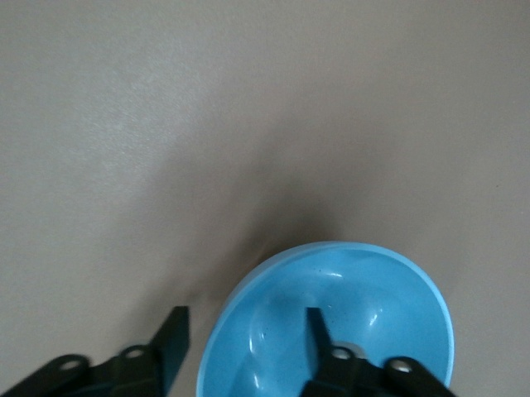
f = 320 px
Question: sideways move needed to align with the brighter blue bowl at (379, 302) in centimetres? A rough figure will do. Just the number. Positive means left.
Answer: -7

